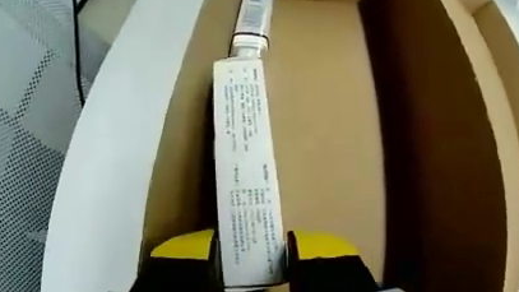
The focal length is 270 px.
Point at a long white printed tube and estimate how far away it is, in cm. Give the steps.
Location: (246, 157)
Opposite edges: (215, 176), (275, 171)
Size in pixels = sqrt((275 - 215)^2 + (176 - 171)^2) = 60 px
Physical size ≈ 2.7 cm
Distance from the camera = focal length * physical size / size in pixels = 270 * 2.7 / 60 = 12.2 cm
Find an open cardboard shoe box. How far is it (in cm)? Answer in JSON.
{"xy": [444, 105], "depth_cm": 13.8}
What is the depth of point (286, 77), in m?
0.216
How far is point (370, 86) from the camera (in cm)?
21.0
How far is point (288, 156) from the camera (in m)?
0.185
